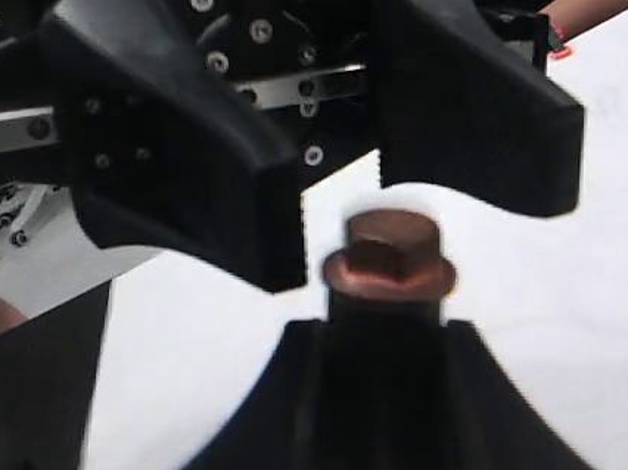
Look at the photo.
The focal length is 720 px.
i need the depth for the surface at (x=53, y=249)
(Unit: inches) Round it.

The depth is 116 inches.

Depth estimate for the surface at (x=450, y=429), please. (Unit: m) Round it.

It's about 0.09 metres away.

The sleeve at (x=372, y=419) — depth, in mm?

It's about 107 millimetres away.

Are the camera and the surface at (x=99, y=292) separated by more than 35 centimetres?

yes

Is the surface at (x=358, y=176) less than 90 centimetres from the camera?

yes

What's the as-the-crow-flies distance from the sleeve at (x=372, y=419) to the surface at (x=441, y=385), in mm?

Close to 13 millimetres.

